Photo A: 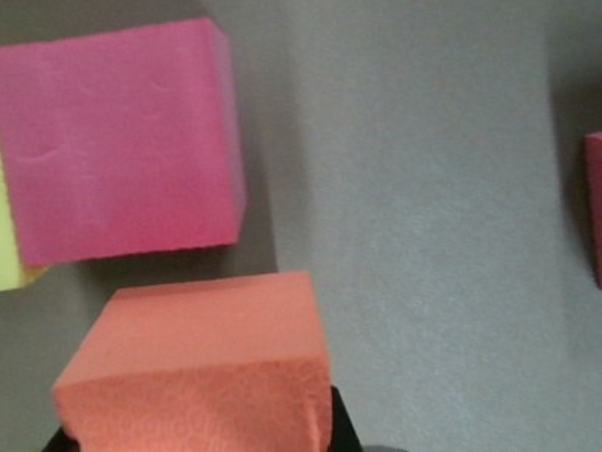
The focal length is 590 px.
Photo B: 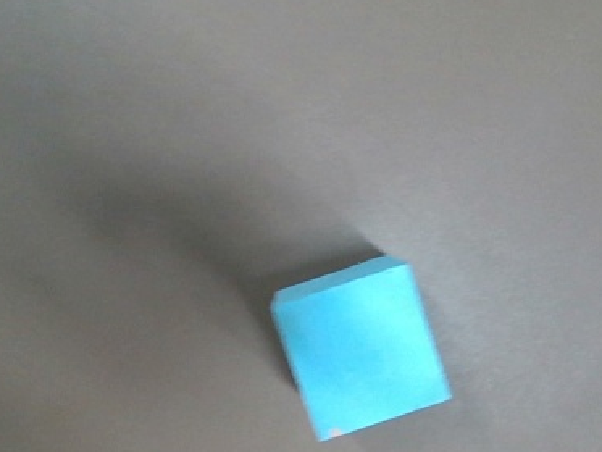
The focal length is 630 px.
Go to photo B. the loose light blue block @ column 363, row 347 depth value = 25.4 cm
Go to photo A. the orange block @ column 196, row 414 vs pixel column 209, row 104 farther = pixel column 209, row 104
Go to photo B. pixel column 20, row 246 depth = 31.3 cm
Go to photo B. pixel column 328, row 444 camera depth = 31.3 cm
